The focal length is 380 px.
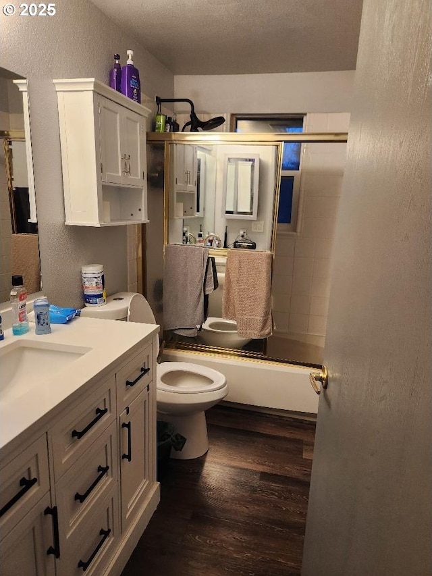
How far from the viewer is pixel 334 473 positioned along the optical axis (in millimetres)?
875

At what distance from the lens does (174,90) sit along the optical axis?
2.83 metres

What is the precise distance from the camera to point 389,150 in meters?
0.61

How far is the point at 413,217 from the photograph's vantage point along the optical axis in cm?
51

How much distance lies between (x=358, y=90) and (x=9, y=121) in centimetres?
125

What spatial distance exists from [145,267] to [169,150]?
0.80 m

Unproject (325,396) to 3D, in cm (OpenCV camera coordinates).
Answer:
(31, 30, 106)

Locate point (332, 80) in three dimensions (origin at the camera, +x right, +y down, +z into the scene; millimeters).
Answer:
(817, -1454, 2639)

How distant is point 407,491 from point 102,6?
89.3 inches

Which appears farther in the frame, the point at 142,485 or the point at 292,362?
the point at 292,362

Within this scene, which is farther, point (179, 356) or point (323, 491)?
point (179, 356)

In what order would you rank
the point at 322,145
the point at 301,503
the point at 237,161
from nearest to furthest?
the point at 301,503 → the point at 237,161 → the point at 322,145

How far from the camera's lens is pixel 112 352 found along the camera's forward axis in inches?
50.4

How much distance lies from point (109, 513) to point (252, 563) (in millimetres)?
638

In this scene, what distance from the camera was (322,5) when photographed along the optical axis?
1.76m

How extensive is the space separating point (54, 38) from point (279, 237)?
2.04 meters

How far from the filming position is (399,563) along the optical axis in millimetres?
494

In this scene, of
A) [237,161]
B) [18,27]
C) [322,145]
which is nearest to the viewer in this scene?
[18,27]

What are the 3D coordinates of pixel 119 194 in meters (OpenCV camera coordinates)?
(-0.56, -0.55, 2.19)

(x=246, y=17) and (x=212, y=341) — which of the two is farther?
(x=212, y=341)

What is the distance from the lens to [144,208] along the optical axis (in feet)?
7.17

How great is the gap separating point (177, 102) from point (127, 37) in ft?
2.32

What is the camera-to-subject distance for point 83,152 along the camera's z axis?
170 cm
